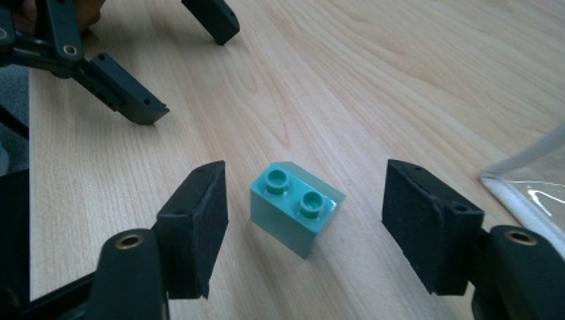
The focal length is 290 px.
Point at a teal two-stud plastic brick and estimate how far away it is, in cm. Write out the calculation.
Position in the image: (295, 202)
Edge pixels: (254, 182), (323, 226)
Apparent size = sqrt((323 - 254)^2 + (226 - 182)^2) = 82 px
Real size: about 3.1 cm
Depth = focal length * real size / apparent size = 290 * 3.1 / 82 = 11.0 cm
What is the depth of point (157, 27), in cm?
22.6
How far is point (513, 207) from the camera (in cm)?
14.7
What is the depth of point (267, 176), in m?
0.111
